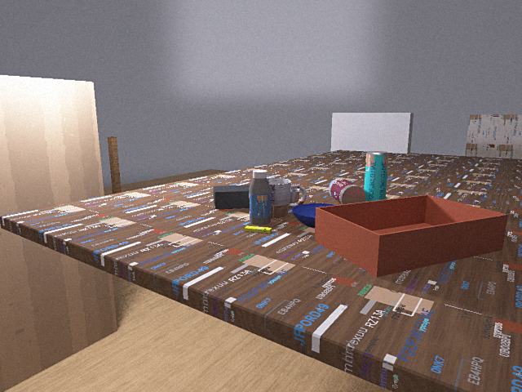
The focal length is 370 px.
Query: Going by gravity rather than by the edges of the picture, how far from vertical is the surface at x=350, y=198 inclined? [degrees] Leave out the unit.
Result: 0
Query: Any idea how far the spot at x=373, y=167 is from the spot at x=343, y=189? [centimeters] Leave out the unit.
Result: 9.0
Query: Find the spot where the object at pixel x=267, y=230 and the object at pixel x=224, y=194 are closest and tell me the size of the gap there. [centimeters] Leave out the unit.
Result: 16.4
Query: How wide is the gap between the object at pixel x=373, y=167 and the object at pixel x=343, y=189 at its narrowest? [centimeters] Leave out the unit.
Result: 1.4
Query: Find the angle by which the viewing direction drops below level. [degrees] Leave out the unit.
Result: 13
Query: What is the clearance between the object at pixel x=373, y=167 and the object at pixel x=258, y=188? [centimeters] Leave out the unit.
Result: 27.5
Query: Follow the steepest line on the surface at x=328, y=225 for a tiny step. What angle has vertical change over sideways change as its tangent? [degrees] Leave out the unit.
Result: 90
